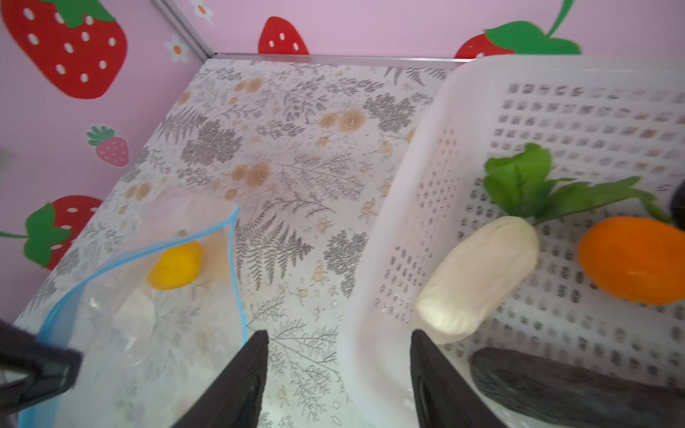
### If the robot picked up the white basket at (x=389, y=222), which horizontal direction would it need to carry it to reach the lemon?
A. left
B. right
A. left

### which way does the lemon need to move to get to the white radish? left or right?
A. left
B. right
B. right

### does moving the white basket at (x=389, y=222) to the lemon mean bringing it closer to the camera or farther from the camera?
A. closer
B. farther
B. farther

